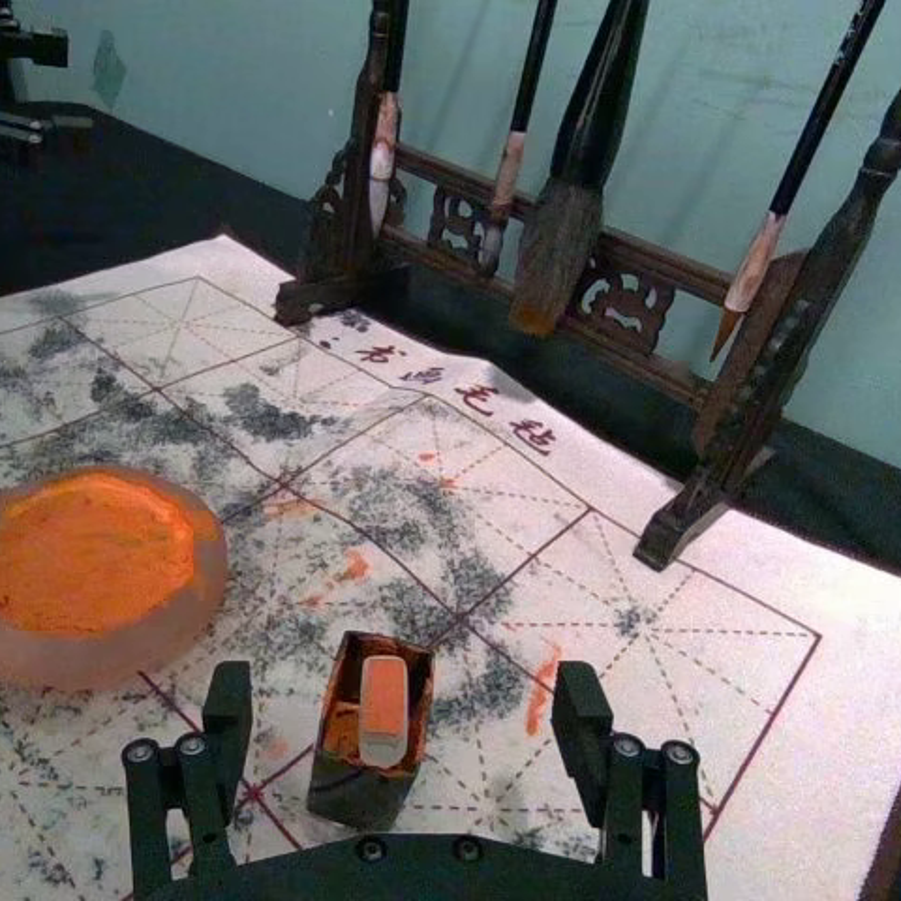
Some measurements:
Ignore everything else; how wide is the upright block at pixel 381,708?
1.1 cm wide.

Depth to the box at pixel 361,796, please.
The depth is 19.3 cm.

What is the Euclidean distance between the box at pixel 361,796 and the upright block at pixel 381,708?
That's roughly 3.6 cm.

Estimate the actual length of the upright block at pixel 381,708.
I'd guess 2.6 cm.

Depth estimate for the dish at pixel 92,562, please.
I'd say 26.1 cm.

